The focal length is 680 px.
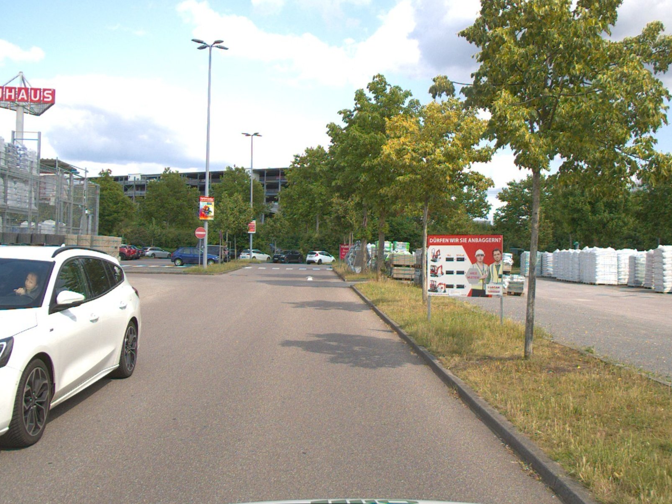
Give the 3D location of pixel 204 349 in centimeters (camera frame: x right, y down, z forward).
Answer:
(-201, 142, 1033)

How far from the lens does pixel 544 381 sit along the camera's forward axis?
7247mm

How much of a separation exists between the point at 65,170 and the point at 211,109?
1021 cm

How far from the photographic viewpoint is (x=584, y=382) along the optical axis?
7.05m

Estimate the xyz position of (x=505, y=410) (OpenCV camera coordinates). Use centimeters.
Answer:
(154, 139, 623)

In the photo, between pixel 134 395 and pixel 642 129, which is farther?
pixel 642 129

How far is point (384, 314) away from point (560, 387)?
8375 mm

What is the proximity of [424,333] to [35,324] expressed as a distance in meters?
6.65

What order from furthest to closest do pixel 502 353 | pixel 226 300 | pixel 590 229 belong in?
1. pixel 590 229
2. pixel 226 300
3. pixel 502 353

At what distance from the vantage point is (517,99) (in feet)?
25.9

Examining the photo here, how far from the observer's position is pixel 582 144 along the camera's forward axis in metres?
7.55

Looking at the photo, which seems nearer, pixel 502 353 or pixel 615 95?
pixel 615 95

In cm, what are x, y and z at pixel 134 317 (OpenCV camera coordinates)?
(-234, 73, 783)

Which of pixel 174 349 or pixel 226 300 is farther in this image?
pixel 226 300

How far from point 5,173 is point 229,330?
1349 centimetres

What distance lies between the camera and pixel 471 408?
6635 millimetres

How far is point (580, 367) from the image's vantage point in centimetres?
793

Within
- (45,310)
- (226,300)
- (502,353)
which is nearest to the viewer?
(45,310)

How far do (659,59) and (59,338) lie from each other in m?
7.49

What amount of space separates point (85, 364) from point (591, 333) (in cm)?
960

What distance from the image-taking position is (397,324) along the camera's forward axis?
1323cm

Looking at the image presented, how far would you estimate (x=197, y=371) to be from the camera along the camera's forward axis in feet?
27.2

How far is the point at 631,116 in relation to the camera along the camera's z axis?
286 inches
